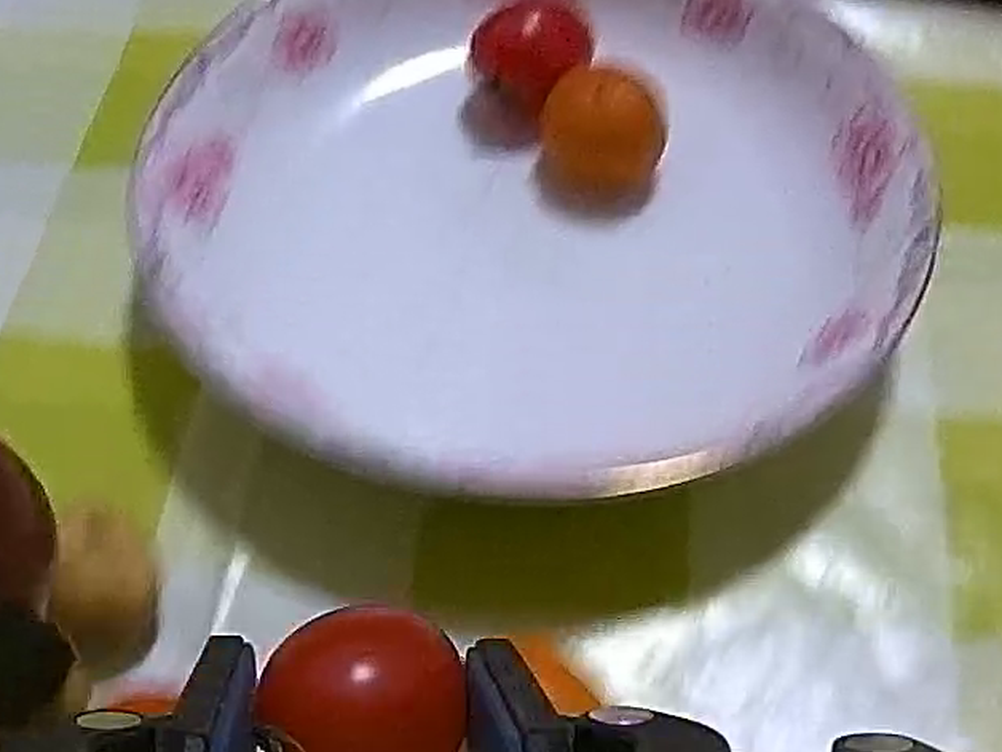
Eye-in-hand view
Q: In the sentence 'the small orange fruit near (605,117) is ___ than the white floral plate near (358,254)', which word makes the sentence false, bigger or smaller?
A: bigger
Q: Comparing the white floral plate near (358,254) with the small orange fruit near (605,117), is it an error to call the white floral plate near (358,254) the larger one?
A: no
